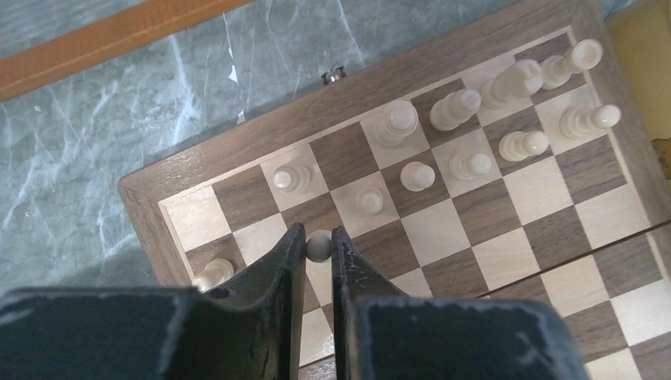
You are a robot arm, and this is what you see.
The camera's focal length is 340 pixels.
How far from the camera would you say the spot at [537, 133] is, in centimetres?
Around 16.2 centimeters
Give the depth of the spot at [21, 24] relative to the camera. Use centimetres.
Around 22.0 centimeters
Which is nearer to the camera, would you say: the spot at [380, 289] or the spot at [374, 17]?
The spot at [380, 289]
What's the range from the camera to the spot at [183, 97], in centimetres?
Around 22.0 centimeters
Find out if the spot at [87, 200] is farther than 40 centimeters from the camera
No
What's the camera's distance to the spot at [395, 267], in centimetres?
Around 19.5 centimeters
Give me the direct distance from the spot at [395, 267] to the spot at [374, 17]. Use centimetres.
Around 15.3 centimeters
